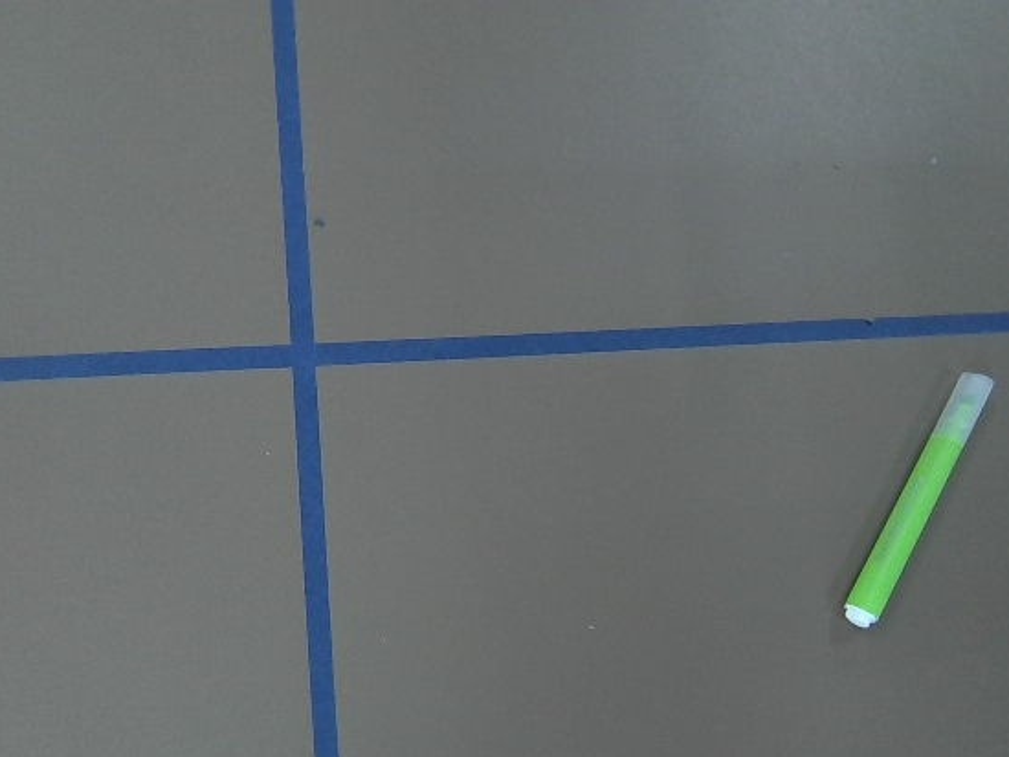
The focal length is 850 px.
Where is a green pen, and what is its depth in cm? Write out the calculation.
Location: (868, 596)
Endpoints: (855, 625), (980, 374)
Size in the image = √((980 − 855)² + (625 − 374)²) = 280 px
True size ≈ 13.6 cm
Depth = focal length × true size ÷ size in the image = 850 × 13.6 ÷ 280 = 41.3 cm
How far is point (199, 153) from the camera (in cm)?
37.5
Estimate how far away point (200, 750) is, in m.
0.358
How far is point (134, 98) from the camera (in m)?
0.372
